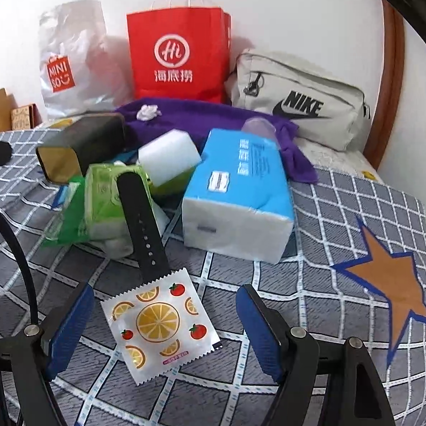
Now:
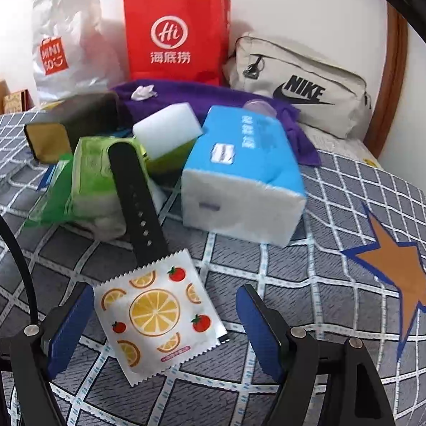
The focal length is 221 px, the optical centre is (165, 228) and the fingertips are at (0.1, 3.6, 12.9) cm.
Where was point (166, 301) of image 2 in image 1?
[168, 313]
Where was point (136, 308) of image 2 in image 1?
[142, 318]
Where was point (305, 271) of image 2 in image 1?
[295, 285]
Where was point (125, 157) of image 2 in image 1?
[132, 186]
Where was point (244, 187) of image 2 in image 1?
[237, 213]
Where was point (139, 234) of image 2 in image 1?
[144, 254]
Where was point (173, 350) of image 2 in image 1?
[174, 354]
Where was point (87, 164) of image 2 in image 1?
[98, 190]
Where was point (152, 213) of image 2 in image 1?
[156, 235]
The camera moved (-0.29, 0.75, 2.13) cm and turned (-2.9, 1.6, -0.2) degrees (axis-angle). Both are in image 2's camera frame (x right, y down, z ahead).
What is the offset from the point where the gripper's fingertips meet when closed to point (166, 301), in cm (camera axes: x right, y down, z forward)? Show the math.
In image 1: (168, 313)
Lens distortion: small
Without the rotation = (168, 313) rotated by (2.9, -1.6, 0.2) degrees = (162, 300)
Parallax in x = 162 - 166 = -4 px, too small to triangulate
Estimated depth: about 12.3 cm
Right of the camera: about 0.1 cm
Down from the camera: about 4.3 cm
From the fingertips = (right, down, depth) - fingertips = (0.1, 4.3, 12.3) - (0.1, 3.6, 12.9) = (0.0, 0.7, -0.6) cm
Between the fingers? yes
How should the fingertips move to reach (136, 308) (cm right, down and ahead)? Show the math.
In image 1: (142, 318)
Lens distortion: small
Without the rotation = (142, 318) rotated by (2.9, -1.6, 0.2) degrees = (136, 305)
Parallax in y = 305 - 308 = -3 px, too small to triangulate
Estimated depth: about 12.0 cm
Right of the camera: about -1.7 cm
Down from the camera: about 4.6 cm
From the fingertips = (right, down, depth) - fingertips = (-1.7, 4.6, 12.0) - (0.1, 3.6, 12.9) = (-1.8, 1.0, -0.9) cm
Between the fingers? yes
